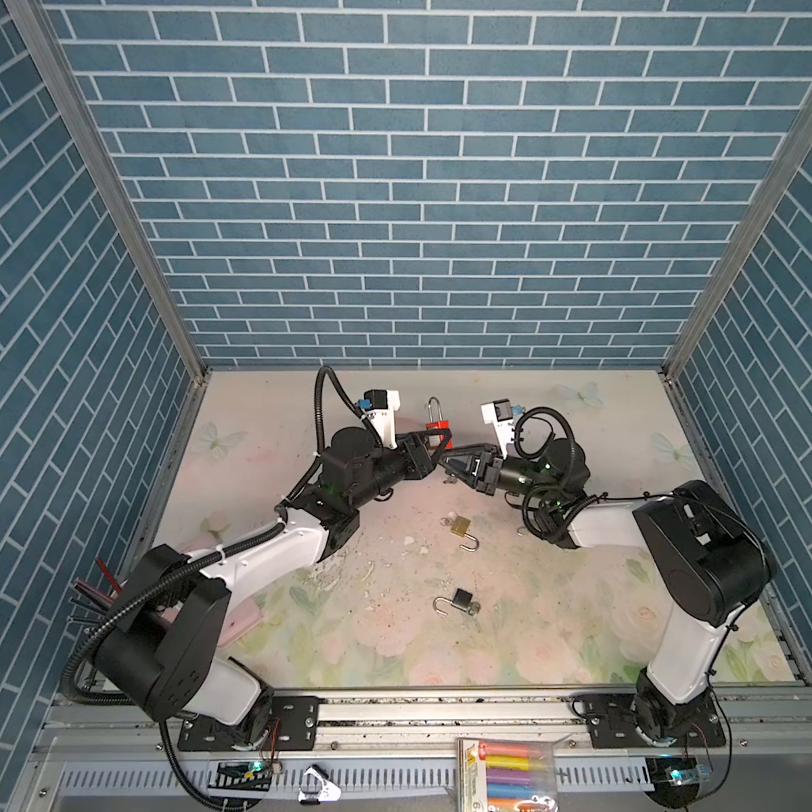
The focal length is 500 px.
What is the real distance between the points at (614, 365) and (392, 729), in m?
0.962
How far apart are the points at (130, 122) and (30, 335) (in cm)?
40.0
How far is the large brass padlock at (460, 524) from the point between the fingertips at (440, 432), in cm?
23.6
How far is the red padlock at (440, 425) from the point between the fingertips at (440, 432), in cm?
2.5
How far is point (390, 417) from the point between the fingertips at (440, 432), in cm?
10.9
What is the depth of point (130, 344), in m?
0.988
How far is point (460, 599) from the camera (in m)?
0.864
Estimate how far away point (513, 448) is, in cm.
80.3
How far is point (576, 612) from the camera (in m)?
0.864
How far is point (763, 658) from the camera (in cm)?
82.2
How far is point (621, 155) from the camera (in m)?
0.877
